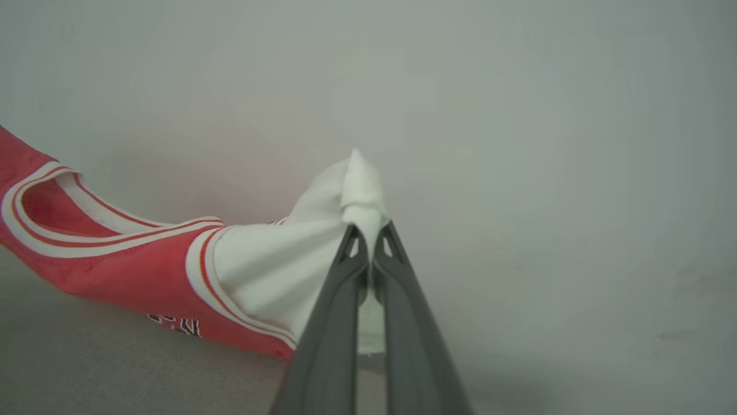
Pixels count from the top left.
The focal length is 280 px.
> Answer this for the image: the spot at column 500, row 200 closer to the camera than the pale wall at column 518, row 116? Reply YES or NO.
NO
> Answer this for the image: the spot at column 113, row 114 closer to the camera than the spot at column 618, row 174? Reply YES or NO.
NO
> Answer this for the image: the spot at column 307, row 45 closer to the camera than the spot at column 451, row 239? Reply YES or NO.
YES
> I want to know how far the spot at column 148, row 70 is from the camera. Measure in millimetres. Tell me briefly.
I'd say 287 mm.
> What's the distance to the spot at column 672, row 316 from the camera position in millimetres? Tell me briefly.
Estimated at 322 mm.
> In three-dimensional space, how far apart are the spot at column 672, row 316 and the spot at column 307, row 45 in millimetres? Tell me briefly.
Estimated: 517 mm.
